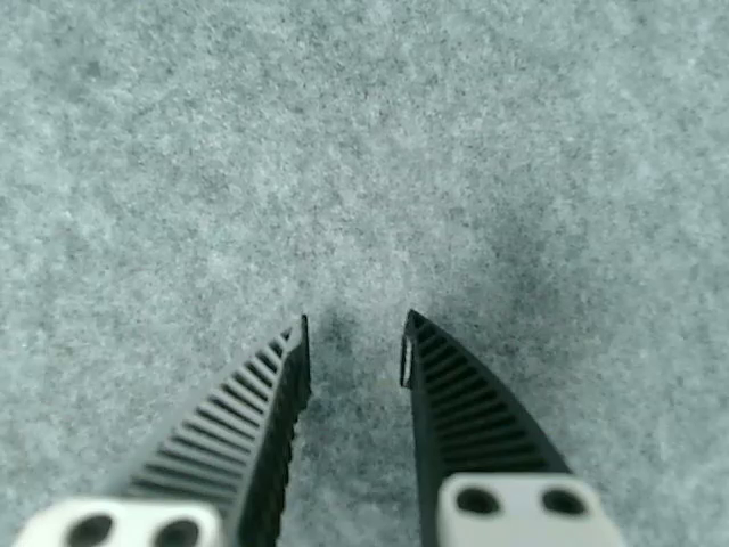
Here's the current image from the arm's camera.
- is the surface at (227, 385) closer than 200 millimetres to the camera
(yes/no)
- yes
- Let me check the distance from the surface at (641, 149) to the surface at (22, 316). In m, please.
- 0.167 metres
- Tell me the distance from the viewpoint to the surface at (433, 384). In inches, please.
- 4.0 inches
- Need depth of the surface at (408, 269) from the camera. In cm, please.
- 13.8 centimetres
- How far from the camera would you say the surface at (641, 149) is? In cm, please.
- 14.7 centimetres
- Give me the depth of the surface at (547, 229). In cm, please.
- 14.4 centimetres
